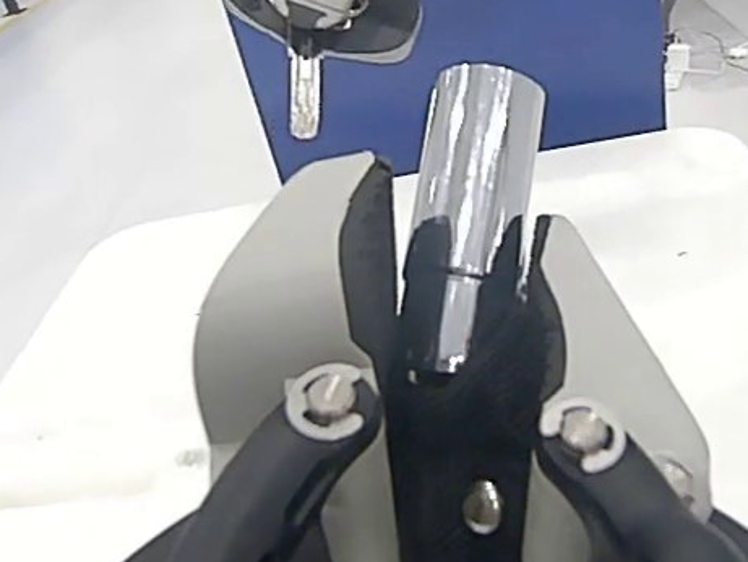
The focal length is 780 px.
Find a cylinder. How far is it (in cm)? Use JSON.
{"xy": [464, 263], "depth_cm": 12.3}
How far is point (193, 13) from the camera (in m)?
4.028
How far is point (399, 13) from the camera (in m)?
0.236
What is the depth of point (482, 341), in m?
0.115
